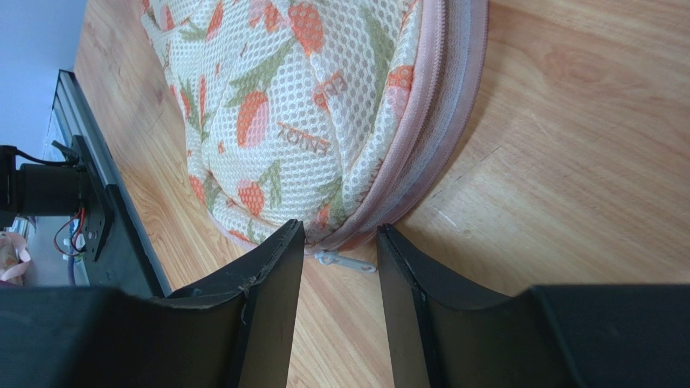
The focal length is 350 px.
how far away is the bag at 324,87 from the camera in this shot approximately 12.5 cm
